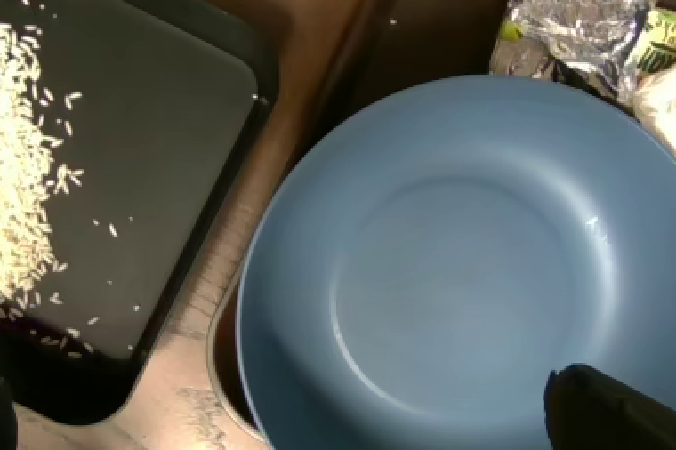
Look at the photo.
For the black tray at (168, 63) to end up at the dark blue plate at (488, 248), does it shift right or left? right
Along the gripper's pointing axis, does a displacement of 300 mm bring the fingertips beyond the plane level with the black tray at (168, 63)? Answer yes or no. Yes
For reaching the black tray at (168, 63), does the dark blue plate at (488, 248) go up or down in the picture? up
